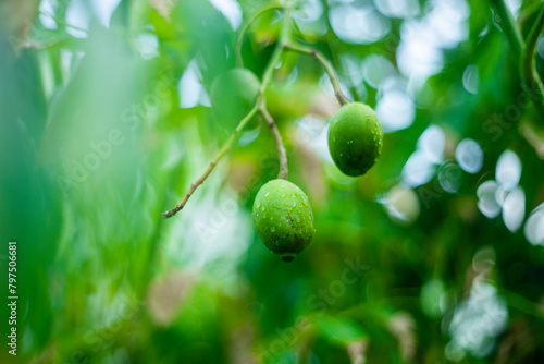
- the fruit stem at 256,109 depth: 62 cm
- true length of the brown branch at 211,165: 11 cm
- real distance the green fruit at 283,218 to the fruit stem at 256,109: 11 cm
